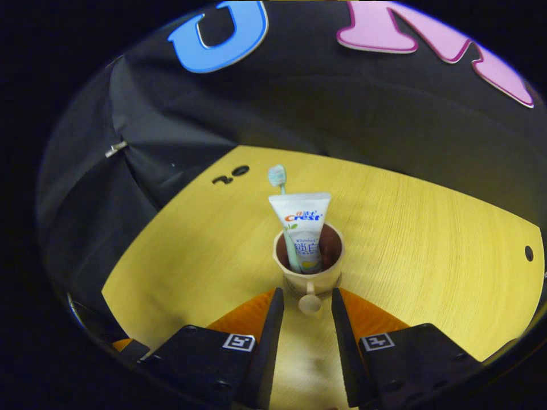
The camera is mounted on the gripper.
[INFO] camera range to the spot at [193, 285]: 29.6 cm
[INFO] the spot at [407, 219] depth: 27.9 cm
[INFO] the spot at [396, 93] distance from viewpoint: 20.1 cm
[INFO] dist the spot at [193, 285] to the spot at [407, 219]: 43.7 cm
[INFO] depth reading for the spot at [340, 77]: 23.5 cm
